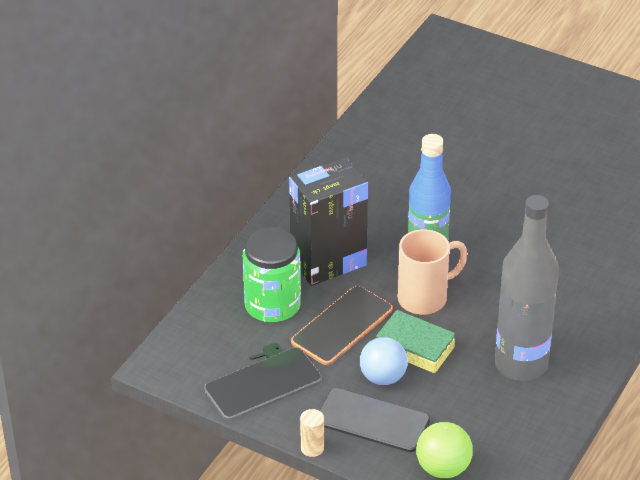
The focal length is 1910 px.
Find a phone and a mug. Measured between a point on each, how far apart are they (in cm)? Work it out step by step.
Phone: at (262, 383), depth ≈ 266.9 cm
Mug: at (426, 270), depth ≈ 272.0 cm
Difference in the image plane ≈ 28.0 cm
Depth difference = 272.0 − 266.9 = 5.1 cm
Distance = √(difference in the image plane² + depth difference²) = √(28.0² + 5.1²) = 28.5 cm
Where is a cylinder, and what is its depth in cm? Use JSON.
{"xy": [312, 432], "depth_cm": 254.7}
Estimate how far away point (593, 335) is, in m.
2.748
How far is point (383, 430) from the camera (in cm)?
260.4
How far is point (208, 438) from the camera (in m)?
3.589
